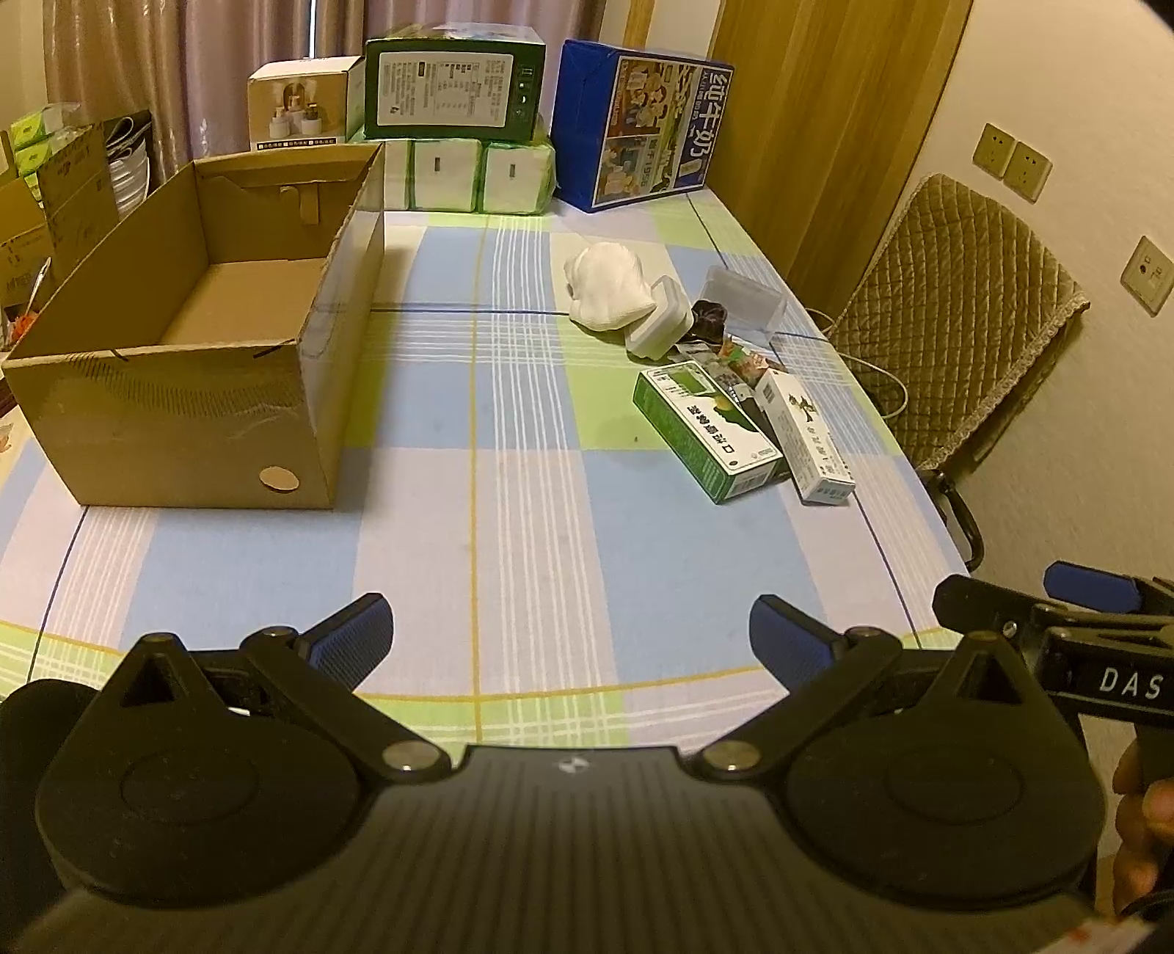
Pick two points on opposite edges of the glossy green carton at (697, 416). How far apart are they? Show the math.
True span ≈ 12.0 cm
Endpoints: (659, 368), (756, 488)
Span in pixels = sqrt((756 - 659)^2 + (488 - 368)^2) = 154 px
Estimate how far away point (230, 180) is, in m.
0.42
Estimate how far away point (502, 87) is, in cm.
51.4
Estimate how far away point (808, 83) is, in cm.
71.7
